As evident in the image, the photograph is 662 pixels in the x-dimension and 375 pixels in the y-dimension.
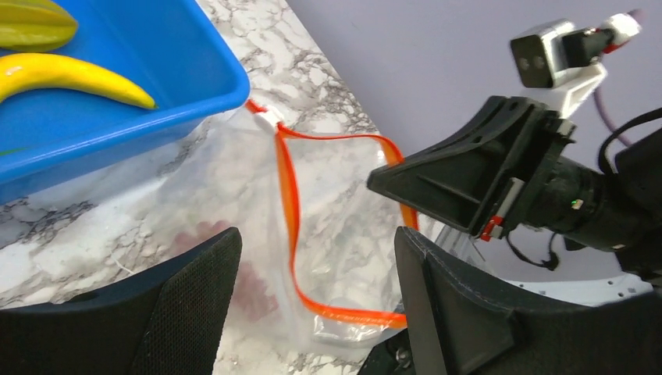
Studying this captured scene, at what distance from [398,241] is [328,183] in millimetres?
459

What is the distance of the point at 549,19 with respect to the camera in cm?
55.4

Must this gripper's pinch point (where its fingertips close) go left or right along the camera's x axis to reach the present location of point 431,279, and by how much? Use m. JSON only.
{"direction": "right", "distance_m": 0.035}

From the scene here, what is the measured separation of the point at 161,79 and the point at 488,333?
0.506m

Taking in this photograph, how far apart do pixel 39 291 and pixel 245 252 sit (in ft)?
0.685

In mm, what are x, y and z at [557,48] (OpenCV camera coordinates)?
(151, -97, 227)

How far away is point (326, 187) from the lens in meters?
0.593

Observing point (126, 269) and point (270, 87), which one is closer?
point (126, 269)

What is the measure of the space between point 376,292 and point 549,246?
430mm

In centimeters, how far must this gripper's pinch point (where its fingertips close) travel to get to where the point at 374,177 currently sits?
10.8

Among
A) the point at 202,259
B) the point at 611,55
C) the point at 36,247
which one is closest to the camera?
the point at 202,259

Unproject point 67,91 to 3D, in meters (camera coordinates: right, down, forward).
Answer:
(-0.308, -0.116, 0.387)

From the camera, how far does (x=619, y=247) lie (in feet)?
0.862

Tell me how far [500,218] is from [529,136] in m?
0.059

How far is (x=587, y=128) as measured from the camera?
1.933 ft

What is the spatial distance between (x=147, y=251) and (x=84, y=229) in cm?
6.5

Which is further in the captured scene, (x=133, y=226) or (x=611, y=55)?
(x=611, y=55)

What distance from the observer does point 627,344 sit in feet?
0.123

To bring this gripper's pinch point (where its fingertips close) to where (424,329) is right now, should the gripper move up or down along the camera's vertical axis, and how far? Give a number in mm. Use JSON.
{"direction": "down", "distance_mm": 24}

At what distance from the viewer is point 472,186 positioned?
24.6cm

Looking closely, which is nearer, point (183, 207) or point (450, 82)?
point (183, 207)

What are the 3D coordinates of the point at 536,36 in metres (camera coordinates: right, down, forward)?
(0.139, -0.107, 0.230)

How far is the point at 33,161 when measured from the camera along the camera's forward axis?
0.240m

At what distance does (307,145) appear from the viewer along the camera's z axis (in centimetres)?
60.7

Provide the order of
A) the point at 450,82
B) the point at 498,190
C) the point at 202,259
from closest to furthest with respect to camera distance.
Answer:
the point at 202,259 < the point at 498,190 < the point at 450,82

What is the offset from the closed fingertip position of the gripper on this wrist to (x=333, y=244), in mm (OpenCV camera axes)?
(7, 68, 401)

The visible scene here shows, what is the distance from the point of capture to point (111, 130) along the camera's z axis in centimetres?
28.2
